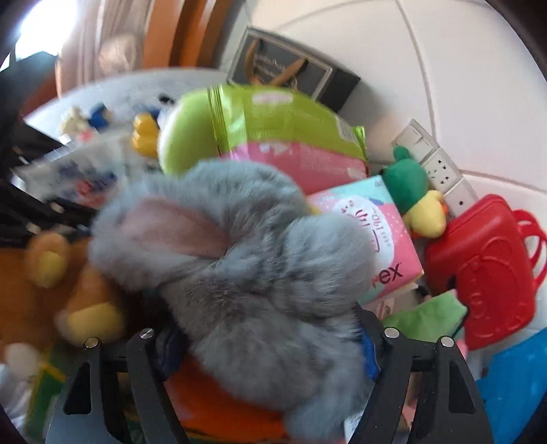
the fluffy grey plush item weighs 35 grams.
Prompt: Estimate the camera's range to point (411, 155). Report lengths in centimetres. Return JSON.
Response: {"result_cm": 35.3}

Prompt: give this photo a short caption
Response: a robot gripper reaches for a soft plush item in a cluttered heap of toys and packages.

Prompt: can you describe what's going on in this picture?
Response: a gripper with dark fingers is up close to a fluffy grey plush thing in the middle of a messy pile. around it are colourful packages, toys and other bits and pieces, with something red and shiny over on the right. parts of the shot are blurry, especially on the left.

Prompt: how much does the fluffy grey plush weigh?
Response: 35 grams

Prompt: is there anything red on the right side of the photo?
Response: yes, there's a shiny red object over on the right.

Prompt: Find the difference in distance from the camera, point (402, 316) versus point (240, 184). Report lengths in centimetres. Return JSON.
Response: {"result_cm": 6.8}

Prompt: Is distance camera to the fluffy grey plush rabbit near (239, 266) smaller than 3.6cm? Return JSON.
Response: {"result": false}

